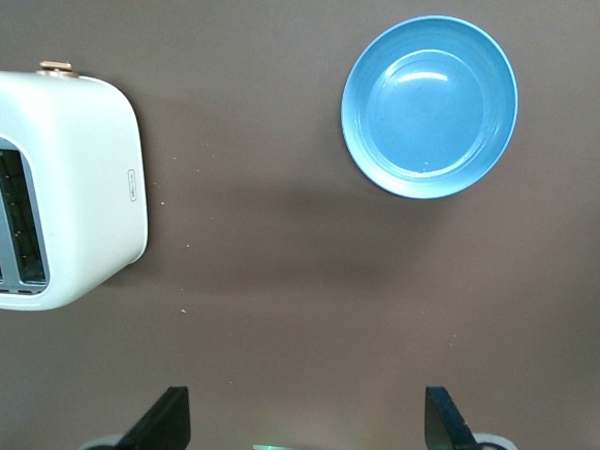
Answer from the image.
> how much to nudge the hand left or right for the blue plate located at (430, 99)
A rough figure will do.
Right by 12 cm
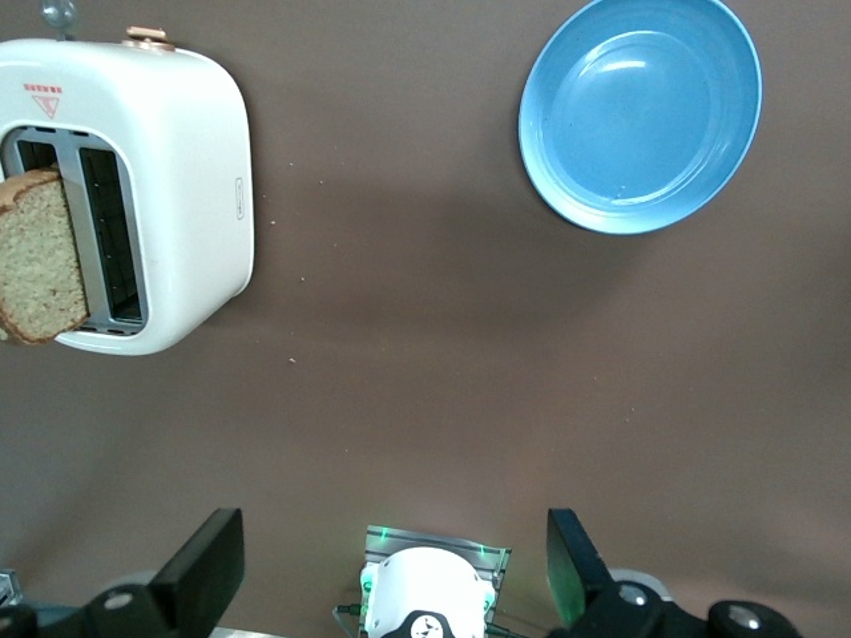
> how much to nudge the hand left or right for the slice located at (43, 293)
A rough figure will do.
Left by 26 cm
